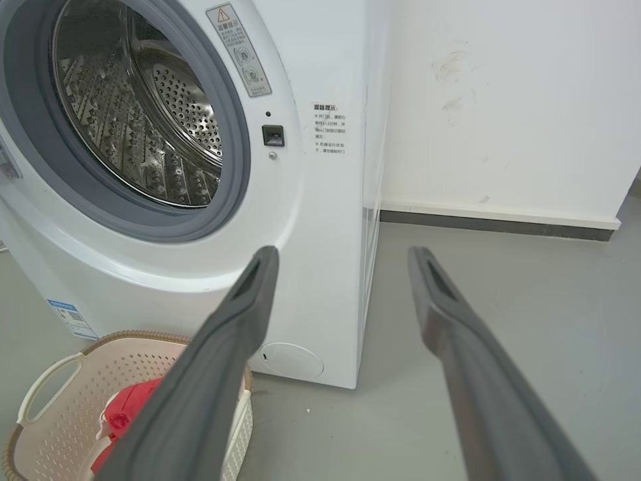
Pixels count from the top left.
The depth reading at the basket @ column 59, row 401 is 20.0in.
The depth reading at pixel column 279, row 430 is 22.7in.
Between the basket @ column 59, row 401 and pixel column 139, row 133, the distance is 21.4in.
